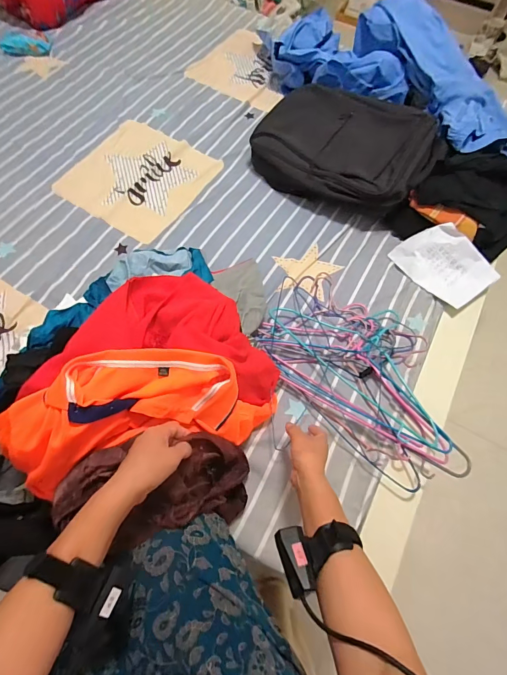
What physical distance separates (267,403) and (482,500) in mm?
864

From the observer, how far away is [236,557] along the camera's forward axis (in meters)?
0.500

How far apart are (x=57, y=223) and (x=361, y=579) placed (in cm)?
93.1

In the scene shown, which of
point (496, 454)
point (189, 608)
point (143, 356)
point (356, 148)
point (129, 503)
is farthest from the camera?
point (496, 454)

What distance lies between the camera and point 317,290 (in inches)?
32.19

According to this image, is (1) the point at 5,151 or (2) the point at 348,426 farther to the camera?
(1) the point at 5,151

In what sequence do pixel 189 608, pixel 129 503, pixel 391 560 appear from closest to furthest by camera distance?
pixel 129 503 → pixel 189 608 → pixel 391 560

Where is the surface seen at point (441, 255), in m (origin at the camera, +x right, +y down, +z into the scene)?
(0.429, -0.188, 0.815)

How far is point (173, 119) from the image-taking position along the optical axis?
105.6 cm

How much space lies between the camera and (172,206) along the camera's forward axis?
91.3 centimetres

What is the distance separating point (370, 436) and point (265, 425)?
201 millimetres

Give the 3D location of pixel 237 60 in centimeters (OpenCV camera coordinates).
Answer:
(-5.2, -91.5, 117.5)

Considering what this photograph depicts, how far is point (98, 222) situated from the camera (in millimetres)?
876

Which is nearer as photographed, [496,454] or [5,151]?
[5,151]

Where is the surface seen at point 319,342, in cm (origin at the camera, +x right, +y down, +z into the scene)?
(14.2, 1.1, 77.0)

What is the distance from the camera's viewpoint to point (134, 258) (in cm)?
71.4

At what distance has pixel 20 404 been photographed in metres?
0.535

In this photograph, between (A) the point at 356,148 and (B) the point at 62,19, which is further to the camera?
(B) the point at 62,19

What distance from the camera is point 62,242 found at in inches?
33.28

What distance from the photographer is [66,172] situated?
94.1 centimetres

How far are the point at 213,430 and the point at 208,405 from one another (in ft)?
0.169

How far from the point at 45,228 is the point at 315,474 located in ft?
2.686

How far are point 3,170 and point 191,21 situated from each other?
0.870 meters
